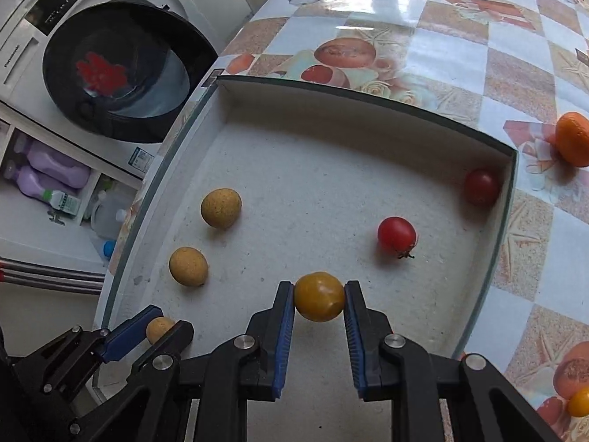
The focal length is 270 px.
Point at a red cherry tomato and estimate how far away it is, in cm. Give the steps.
Position in the image: (396, 232)
Endpoints: (397, 216), (397, 255)
Size in pixels = 255 - 216 = 39 px
Actual size ≈ 1.9 cm
Depth = focal length * actual size / size in pixels = 270 * 1.9 / 39 = 13.2 cm
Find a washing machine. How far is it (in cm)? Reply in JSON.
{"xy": [117, 59], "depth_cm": 35.8}
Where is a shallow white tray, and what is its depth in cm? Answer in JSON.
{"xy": [320, 162], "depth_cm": 16.9}
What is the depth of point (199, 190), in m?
0.192
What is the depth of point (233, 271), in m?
0.165
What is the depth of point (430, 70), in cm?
16.9
